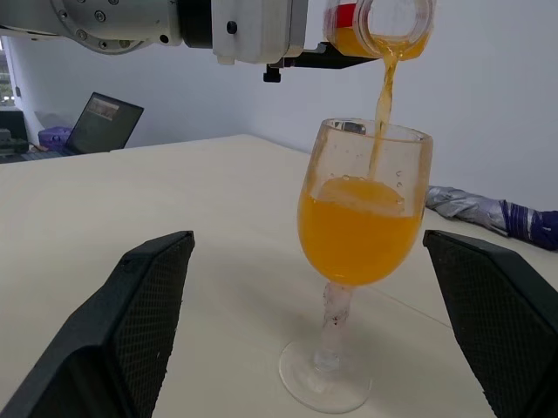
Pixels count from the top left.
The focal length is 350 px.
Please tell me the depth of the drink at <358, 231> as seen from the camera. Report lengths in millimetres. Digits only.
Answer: 179
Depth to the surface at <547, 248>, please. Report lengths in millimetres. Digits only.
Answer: 470
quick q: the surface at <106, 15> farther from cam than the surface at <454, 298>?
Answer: Yes
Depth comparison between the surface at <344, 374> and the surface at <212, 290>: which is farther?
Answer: surface at <212, 290>
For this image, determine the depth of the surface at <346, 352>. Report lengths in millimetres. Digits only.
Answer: 256
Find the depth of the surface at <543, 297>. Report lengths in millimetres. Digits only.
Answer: 64
